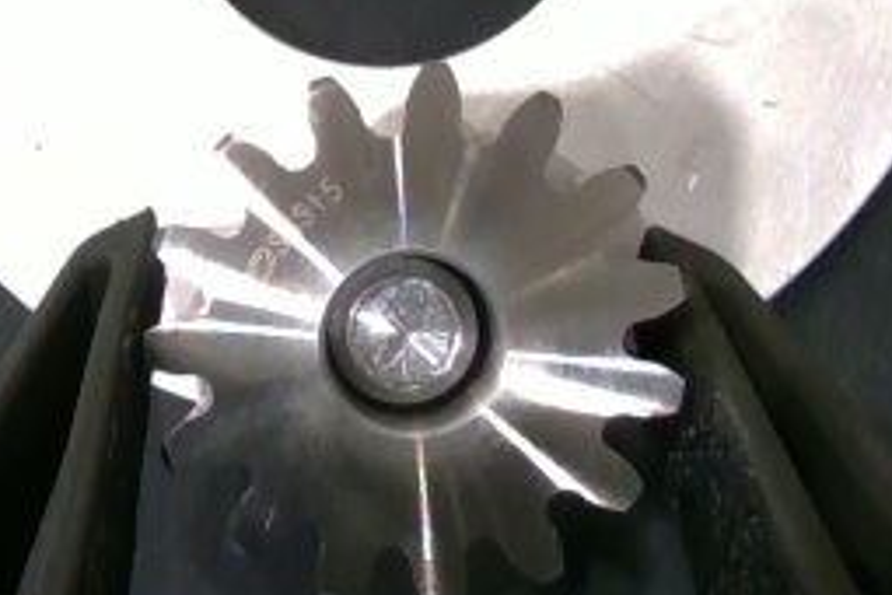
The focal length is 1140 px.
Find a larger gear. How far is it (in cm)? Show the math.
Location: (414, 306)
Edge pixels: (257, 522), (549, 183)
Size in pixels = sqrt((549 - 257)^2 + (522 - 183)^2) = 447 px
True size ≈ 4.0 cm
Distance from the camera = focal length * true size / size in pixels = 1140 * 4.0 / 447 = 10.2 cm
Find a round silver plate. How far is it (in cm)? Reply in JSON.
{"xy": [739, 36], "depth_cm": 12.8}
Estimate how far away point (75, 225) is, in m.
0.136
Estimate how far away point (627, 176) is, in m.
0.104
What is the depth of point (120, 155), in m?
0.136
